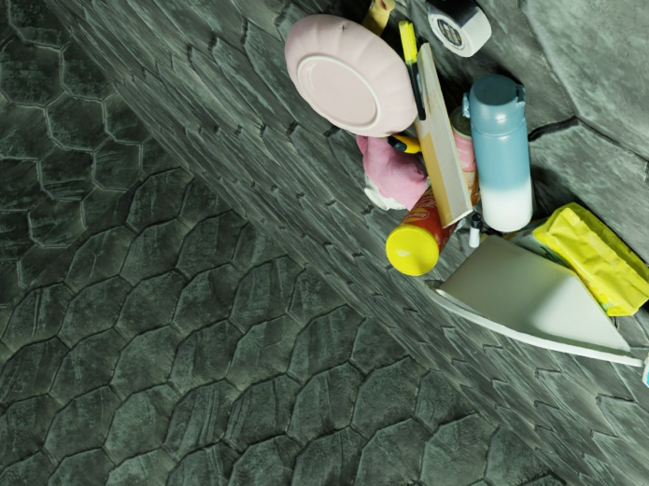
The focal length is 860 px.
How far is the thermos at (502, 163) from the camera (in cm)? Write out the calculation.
Edge pixels: (492, 74), (505, 233)
Actual size across the view ≈ 18.6 cm
Apparent size = sqrt((505 - 492)^2 + (233 - 74)^2) = 160 px
Distance = focal length * actual size / apparent size = 860 * 18.6 / 160 = 100.0 cm
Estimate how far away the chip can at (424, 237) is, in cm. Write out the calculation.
Edge pixels: (431, 188), (408, 275)
Actual size across the view ≈ 12.6 cm
Apparent size = sqrt((431 - 408)^2 + (275 - 188)^2) = 90 px
Distance = focal length * actual size / apparent size = 860 * 12.6 / 90 = 120.4 cm
